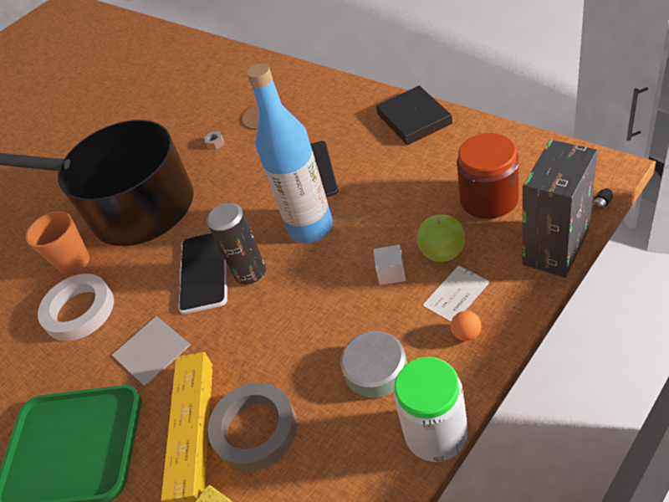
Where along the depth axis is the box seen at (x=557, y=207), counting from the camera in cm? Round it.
86
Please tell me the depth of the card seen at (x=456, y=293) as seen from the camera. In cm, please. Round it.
97
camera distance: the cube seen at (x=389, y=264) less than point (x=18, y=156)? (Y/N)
Y
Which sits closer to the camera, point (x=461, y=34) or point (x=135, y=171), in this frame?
point (x=135, y=171)
